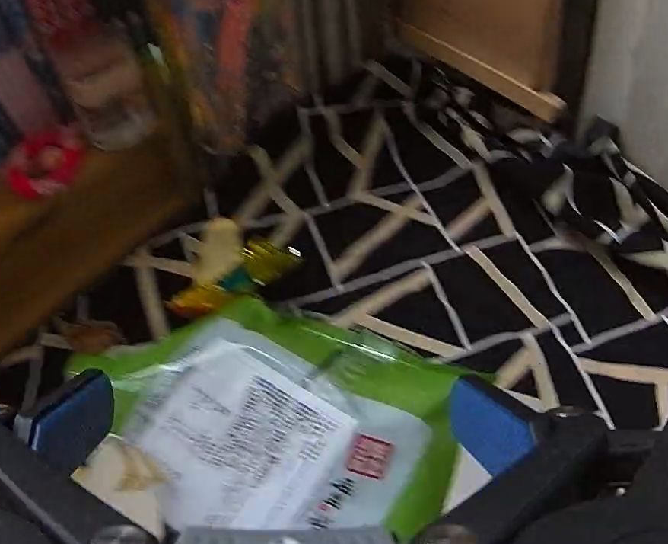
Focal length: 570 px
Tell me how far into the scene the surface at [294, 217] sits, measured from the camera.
about 40.5 cm

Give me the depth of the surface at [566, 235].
about 37.5 cm

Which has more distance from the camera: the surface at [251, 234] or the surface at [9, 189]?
the surface at [251, 234]

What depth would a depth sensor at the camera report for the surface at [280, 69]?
about 39.8 cm

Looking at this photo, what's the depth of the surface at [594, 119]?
about 35.9 cm

